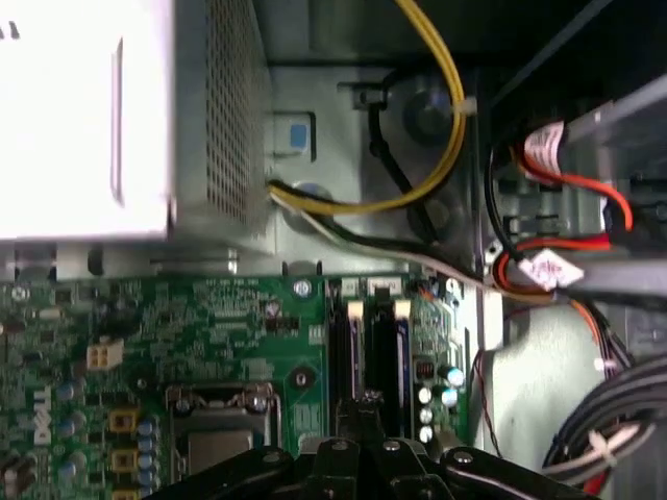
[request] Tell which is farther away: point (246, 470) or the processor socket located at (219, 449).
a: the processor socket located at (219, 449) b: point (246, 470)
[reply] a
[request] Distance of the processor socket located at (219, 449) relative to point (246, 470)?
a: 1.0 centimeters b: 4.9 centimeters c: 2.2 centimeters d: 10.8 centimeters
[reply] d
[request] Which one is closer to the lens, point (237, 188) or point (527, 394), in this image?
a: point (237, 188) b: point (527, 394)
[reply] a
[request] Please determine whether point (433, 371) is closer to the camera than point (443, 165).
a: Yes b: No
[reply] b
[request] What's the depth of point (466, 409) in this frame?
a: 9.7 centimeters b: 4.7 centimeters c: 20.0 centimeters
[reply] c
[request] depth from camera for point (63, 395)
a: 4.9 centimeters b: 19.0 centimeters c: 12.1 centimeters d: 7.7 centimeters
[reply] b
